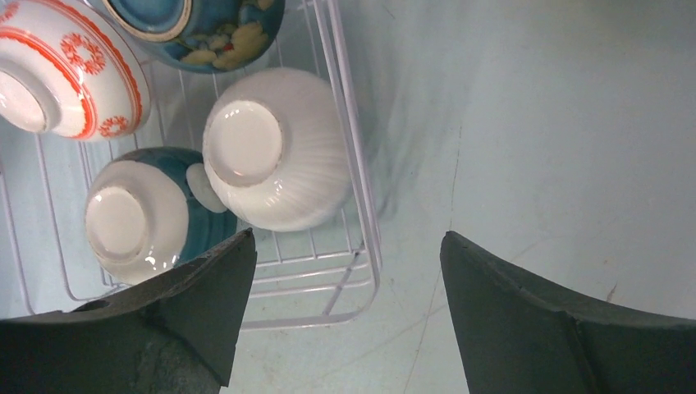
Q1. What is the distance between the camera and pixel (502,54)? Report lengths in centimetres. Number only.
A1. 25.2

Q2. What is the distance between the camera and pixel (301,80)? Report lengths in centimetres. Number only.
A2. 22.3

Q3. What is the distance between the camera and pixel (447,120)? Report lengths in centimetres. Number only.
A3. 26.5

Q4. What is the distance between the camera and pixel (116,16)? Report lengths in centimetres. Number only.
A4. 21.3

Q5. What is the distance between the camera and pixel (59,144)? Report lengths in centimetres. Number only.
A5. 37.2

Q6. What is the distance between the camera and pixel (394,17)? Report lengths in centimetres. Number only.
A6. 27.3

